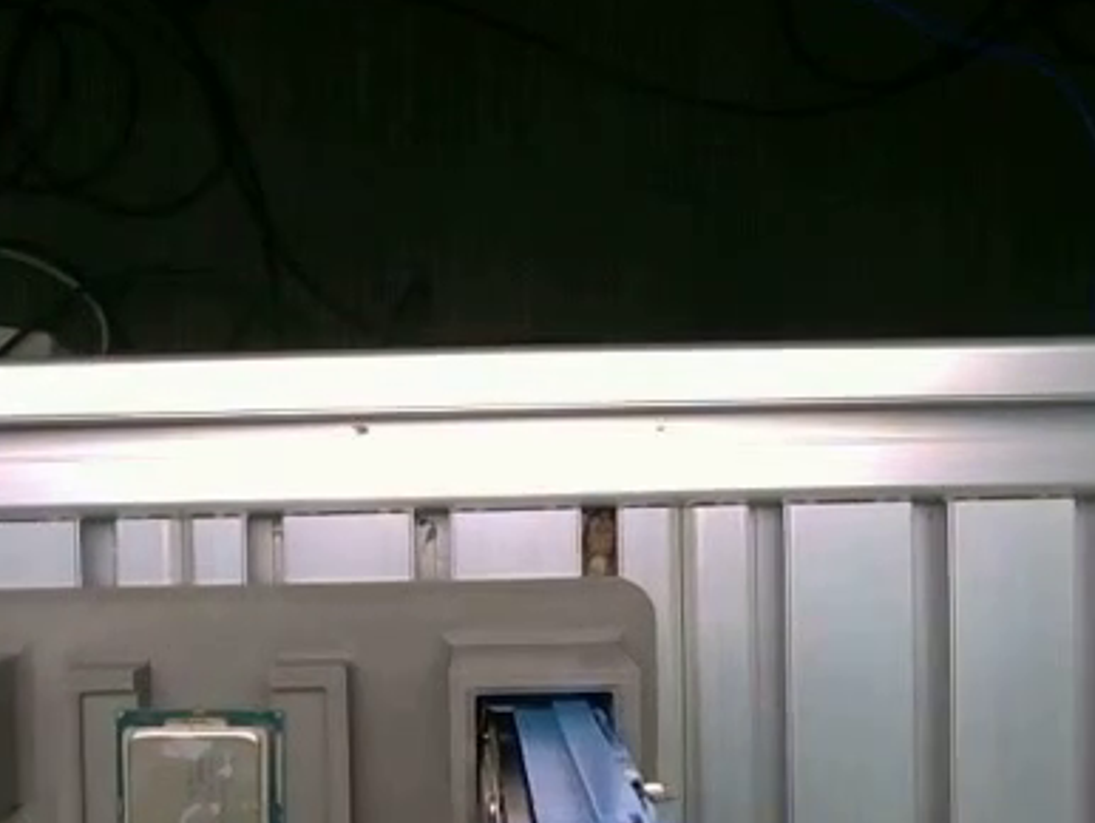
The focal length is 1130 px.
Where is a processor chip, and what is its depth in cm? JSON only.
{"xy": [199, 770], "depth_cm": 24.9}
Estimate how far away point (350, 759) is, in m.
0.258
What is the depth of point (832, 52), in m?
1.086
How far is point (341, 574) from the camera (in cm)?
26.8
